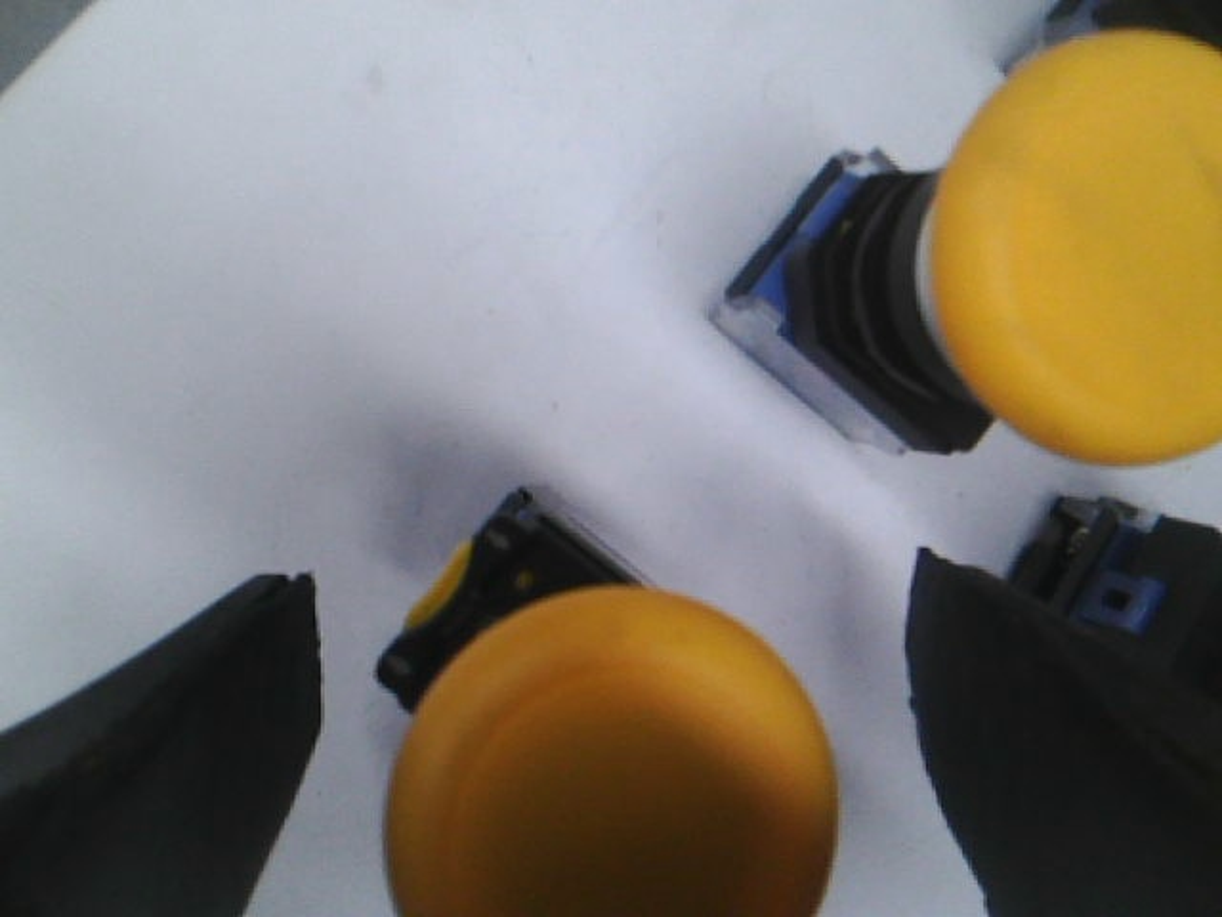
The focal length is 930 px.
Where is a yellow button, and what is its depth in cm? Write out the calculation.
Position in the image: (1075, 262)
Edges: (1076, 41), (1076, 457)
Size in the image = 457 - 41 = 416 px
Physical size ≈ 3.8 cm
Depth = focal length · physical size / size in the image = 930 · 3.8 / 416 = 8.5 cm
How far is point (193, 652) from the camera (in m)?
0.087
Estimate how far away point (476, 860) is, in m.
0.075
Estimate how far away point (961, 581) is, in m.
0.106
